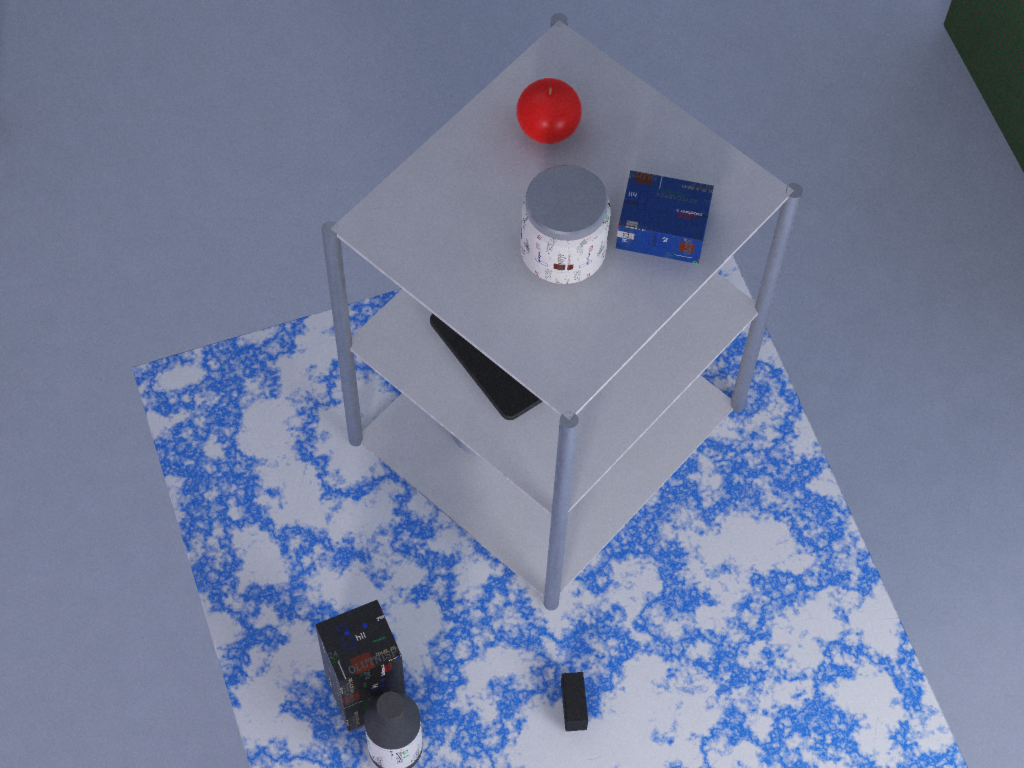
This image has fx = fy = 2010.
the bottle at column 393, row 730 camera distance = 2.18 m.
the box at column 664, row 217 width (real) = 0.08 m.
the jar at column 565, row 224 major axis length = 0.12 m.
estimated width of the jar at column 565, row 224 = 0.09 m.
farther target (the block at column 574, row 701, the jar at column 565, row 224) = The block.
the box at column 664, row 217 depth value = 1.99 m.
